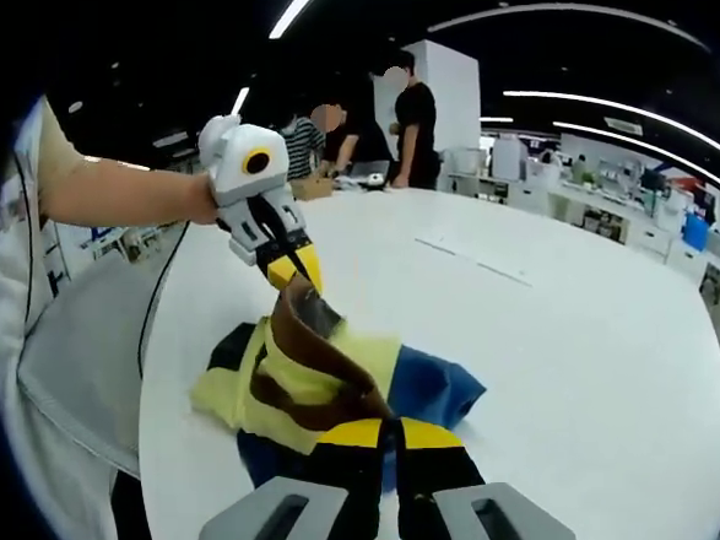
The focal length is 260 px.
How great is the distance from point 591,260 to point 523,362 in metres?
0.424

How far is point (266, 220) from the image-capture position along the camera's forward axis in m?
0.245

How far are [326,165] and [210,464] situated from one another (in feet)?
6.248

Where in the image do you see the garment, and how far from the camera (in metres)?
[348, 374], 0.120 metres

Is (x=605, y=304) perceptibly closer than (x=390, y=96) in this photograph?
Yes

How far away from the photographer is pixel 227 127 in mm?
190

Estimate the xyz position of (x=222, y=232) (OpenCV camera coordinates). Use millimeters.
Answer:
(-519, -151, 879)

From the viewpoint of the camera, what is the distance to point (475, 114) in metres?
2.838

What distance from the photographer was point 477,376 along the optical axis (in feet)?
0.707

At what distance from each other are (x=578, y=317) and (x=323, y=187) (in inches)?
47.20

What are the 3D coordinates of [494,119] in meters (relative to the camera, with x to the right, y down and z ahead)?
(2.951, -3.560, 4.648)

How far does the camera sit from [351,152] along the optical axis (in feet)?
5.417

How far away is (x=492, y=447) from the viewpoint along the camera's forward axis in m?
0.146

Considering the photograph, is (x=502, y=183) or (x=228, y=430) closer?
(x=228, y=430)

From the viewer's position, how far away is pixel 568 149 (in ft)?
12.099

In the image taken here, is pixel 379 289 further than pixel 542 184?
No

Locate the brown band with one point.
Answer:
(302, 368)

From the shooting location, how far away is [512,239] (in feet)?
1.764

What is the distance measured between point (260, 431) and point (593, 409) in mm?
295
